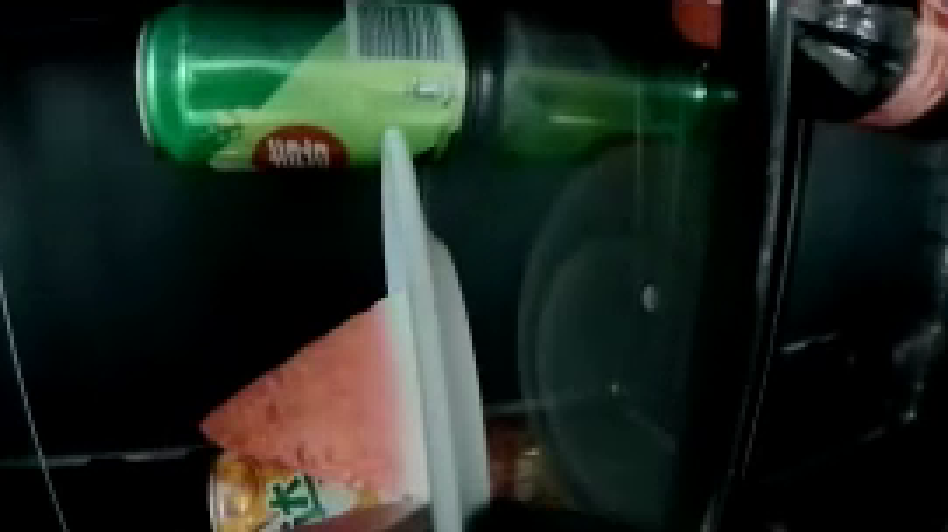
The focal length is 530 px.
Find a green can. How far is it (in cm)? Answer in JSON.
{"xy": [246, 89], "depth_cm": 15.9}
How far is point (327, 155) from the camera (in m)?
0.18
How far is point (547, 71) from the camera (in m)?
0.19
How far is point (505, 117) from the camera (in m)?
0.19
